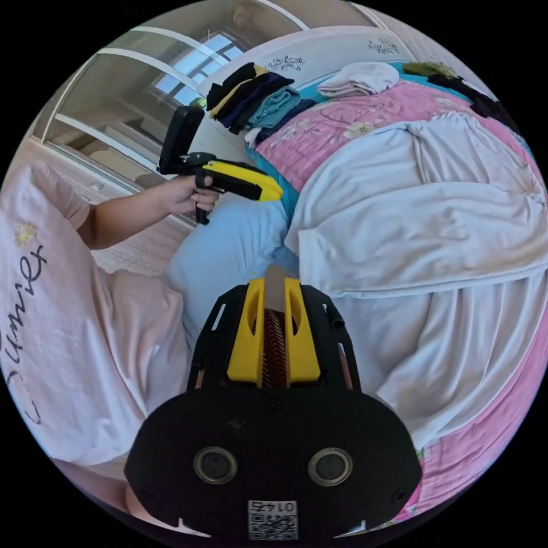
**Question:** Point (x=289, y=197) or point (x=382, y=216): which one is farther away from the camera?
**Answer:** point (x=289, y=197)

**Question:** What is the distance between the camera and point (x=268, y=140)?
**Answer:** 53.9cm

**Question:** Tell me the distance from the viewpoint to point (x=418, y=301).
**Answer:** 14.4cm

**Question:** How far away from the viewer does point (x=185, y=174) sit?
**Answer:** 19.9cm

**Question:** How far is point (x=294, y=184) from where the picture was taken?
**Answer:** 35.4cm

**Question:** Estimate the camera's range to point (x=293, y=367).
**Answer:** 6.1cm

